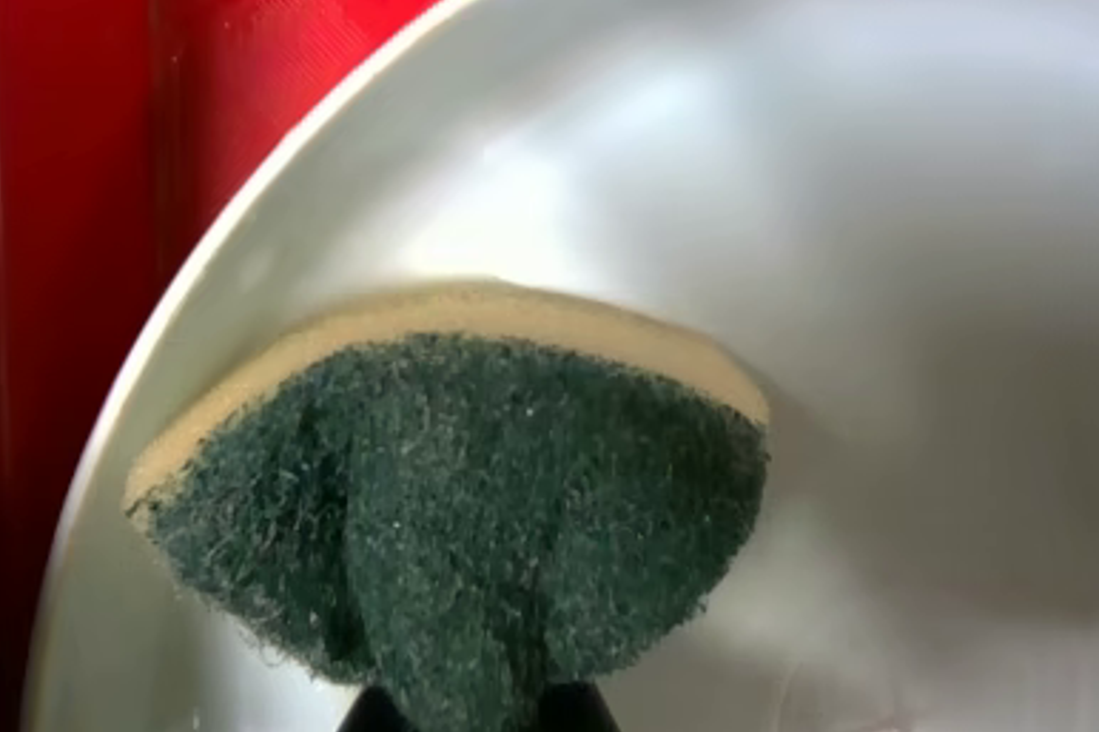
### The green sponge less wide than 0.086m? Return JSON.
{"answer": true}

### What's the straight distance from the green sponge at x=456, y=491 over to the white plate at x=912, y=106, in m? Return JSON.
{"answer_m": 0.063}

